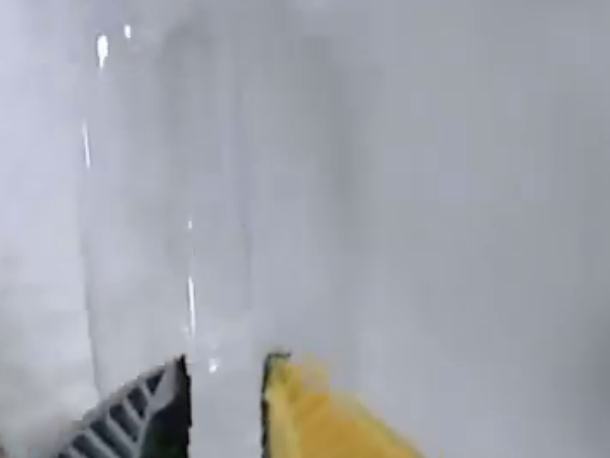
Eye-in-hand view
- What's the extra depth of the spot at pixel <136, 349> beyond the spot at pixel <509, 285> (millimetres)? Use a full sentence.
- The spot at pixel <136, 349> is more remote from the camera than the spot at pixel <509, 285> by 34 mm.
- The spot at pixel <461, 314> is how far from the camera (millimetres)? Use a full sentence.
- The distance from the camera to the spot at pixel <461, 314> is 199 mm.
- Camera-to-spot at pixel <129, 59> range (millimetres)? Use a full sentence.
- From where the picture was taken, the spot at pixel <129, 59> is about 213 mm away.
